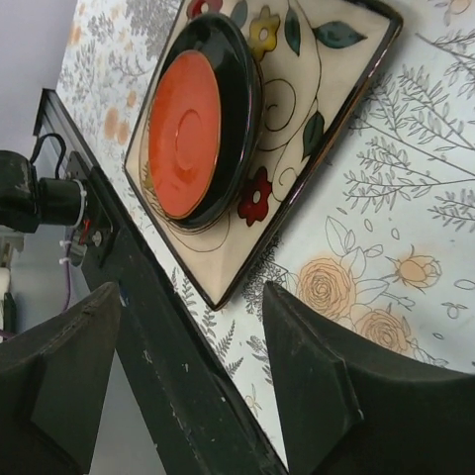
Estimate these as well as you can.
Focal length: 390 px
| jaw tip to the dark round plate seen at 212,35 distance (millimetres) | 188 |
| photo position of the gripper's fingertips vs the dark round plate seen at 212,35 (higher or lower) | lower |
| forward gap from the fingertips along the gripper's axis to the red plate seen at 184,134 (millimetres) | 174 |
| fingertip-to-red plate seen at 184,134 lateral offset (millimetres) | left by 7 |
